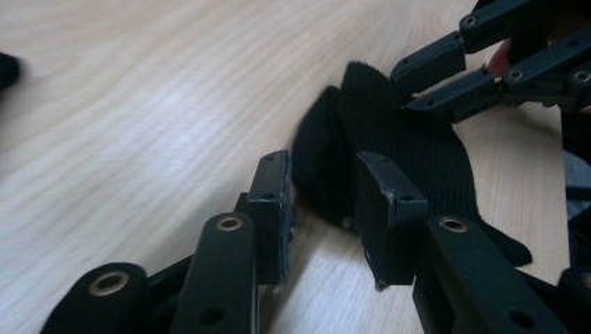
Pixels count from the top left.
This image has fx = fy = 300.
From where the picture was taken, point (x=570, y=241) is about 18.1 centimetres away.
The camera sees point (x=530, y=170) at a depth of 19.8 centimetres.
Point (x=160, y=103) lies at roughly 13.2 centimetres from the camera.
Point (x=128, y=74) lies at roughly 13.4 centimetres from the camera.
From where the picture was taken, point (x=457, y=96) is about 14.8 centimetres away.
The image puts point (x=0, y=95) at a depth of 11.1 centimetres.
